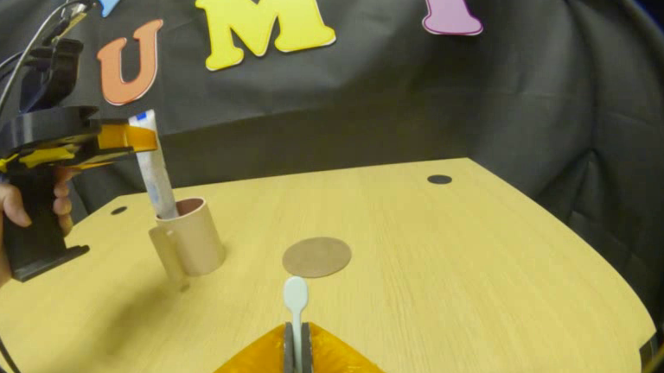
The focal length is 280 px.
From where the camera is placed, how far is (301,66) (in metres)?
0.645

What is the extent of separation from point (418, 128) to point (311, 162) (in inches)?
11.94

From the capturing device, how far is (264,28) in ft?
2.031

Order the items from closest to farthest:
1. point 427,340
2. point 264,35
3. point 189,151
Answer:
point 427,340 < point 264,35 < point 189,151

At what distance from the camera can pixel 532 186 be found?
63.8 cm

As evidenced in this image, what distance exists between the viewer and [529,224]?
1.164 feet

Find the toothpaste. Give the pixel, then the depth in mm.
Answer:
(155, 167), 288 mm

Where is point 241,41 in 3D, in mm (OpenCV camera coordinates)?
(-235, -464, 638)

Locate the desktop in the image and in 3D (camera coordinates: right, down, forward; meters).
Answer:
(438, 274), at (0.131, 0.116, 0.300)

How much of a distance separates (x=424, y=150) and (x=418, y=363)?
2.003 feet

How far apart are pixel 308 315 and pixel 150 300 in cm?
22.4

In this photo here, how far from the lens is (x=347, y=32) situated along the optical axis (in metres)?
0.594

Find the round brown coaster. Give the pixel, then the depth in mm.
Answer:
[316,256], 370 mm

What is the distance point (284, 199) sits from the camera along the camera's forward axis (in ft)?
1.938

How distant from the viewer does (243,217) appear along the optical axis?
1.715 ft

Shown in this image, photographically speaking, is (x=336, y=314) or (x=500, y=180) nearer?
(x=336, y=314)

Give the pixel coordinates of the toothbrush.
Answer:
(295, 300)

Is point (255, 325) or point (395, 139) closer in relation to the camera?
point (255, 325)

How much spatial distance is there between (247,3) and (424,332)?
89.6 cm

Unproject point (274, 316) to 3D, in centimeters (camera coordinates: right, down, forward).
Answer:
(-6.0, 15.9, 26.4)

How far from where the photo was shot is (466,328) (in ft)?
0.697
